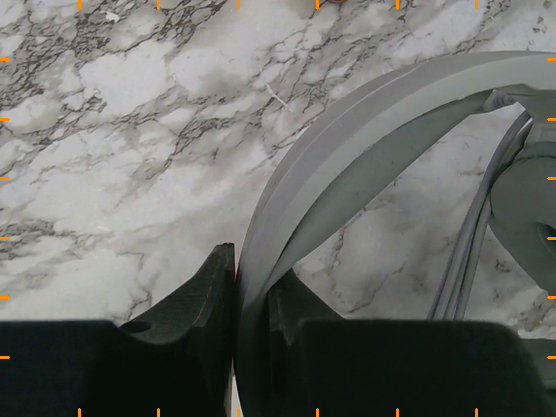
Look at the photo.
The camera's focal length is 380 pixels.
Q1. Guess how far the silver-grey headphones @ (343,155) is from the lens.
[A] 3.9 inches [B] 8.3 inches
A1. A

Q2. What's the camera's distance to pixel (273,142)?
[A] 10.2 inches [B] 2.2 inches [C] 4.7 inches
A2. A

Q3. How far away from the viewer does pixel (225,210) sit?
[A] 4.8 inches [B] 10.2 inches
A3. B

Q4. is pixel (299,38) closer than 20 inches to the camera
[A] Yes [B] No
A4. A

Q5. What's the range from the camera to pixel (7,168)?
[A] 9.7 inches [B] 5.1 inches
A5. A

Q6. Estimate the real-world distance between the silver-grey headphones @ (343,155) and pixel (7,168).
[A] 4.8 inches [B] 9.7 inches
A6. B

